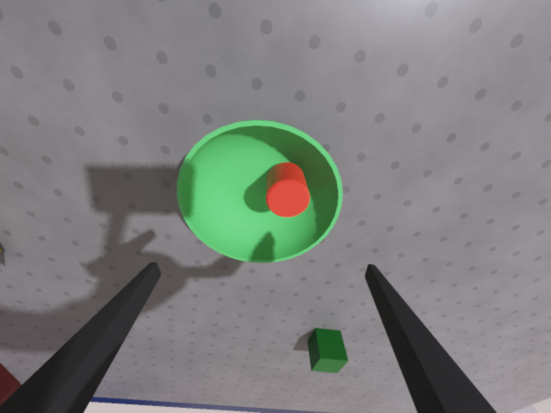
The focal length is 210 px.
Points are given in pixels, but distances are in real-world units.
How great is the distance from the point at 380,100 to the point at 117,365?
0.564 m

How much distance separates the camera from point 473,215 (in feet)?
0.708

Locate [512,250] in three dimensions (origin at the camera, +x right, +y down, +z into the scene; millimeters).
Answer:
(269, 50, 243)

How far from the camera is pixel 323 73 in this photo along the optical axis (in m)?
0.149

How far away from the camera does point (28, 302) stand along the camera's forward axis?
28.5 cm

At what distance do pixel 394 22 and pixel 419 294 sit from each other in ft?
0.986

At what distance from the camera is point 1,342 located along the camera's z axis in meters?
0.339

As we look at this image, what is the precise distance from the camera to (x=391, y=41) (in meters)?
0.140

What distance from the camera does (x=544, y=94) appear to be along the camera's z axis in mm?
157

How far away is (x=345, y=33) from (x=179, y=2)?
0.339ft

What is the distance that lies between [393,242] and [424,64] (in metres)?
0.164

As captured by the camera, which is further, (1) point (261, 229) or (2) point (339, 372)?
(2) point (339, 372)

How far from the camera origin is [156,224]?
218 mm

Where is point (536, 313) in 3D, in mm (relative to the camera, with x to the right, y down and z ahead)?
(380, 156, 312)

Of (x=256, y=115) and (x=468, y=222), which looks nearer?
(x=256, y=115)

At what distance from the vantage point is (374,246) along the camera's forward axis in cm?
23.7

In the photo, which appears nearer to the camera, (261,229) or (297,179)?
(297,179)
